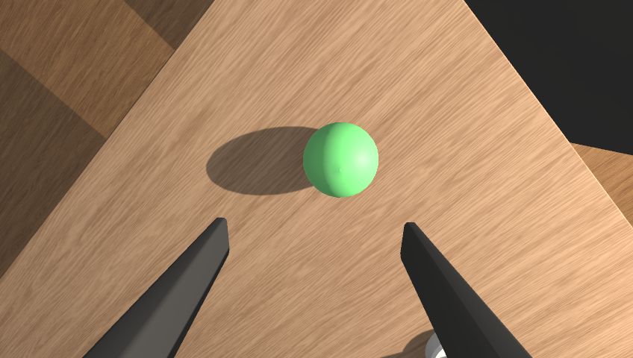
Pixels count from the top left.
From the look of it, the spot at pixel (x=497, y=48) is 24.4 cm from the camera.
The side offset from the fingertips to the spot at pixel (x=260, y=51) works out to 5.3 cm to the left.
The along-axis distance from the fingertips to the spot at pixel (x=260, y=51) works out to 18.6 cm.
Of the ball at (x=340, y=159) and the spot at pixel (x=178, y=75), the one closer to the gripper's fingertips is the ball at (x=340, y=159).
For a straight-on approach to the spot at pixel (x=497, y=48), shift the end effector 15.9 cm to the right and 8.5 cm up.
